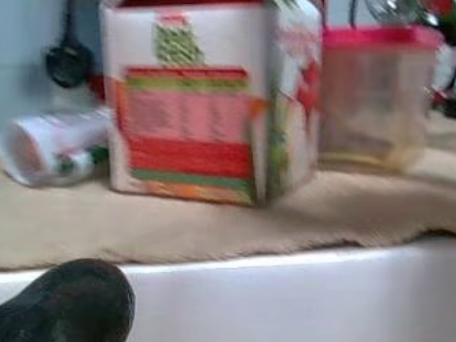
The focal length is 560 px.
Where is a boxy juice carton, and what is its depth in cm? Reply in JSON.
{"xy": [213, 40], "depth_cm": 19.3}
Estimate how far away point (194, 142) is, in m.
0.208
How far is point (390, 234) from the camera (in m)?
0.178
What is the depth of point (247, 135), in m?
0.199
